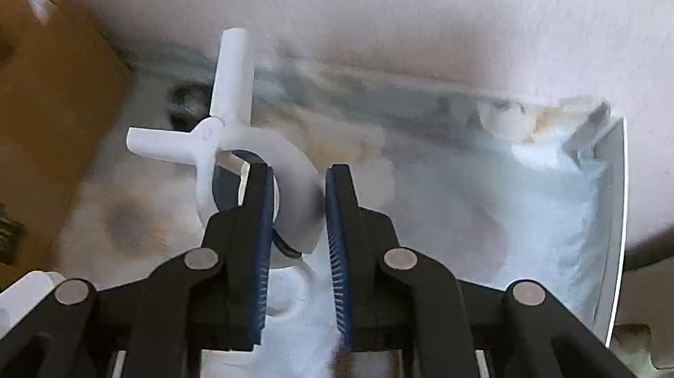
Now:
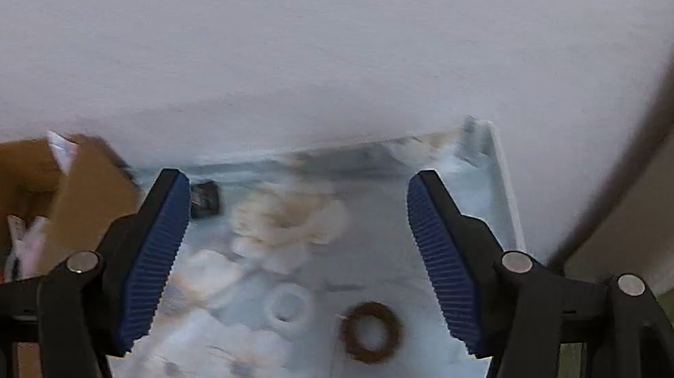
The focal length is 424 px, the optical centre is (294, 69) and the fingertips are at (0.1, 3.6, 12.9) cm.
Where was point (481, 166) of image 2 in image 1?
[589, 172]
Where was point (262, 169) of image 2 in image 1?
[291, 85]
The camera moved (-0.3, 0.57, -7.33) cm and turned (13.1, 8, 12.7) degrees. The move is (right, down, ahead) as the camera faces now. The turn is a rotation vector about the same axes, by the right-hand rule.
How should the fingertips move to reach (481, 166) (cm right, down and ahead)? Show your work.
In image 1: (589, 172)
Lens distortion: too large to triangulate
Depth by eye ≈ 30.8 cm
Right of the camera ≈ 15.0 cm
Down from the camera ≈ 7.7 cm
From the fingertips = (right, down, depth) − fingertips = (15.0, 7.7, 30.8) − (0.1, 3.6, 12.9) = (14.9, 4.1, 17.9) cm
Between the fingers? no
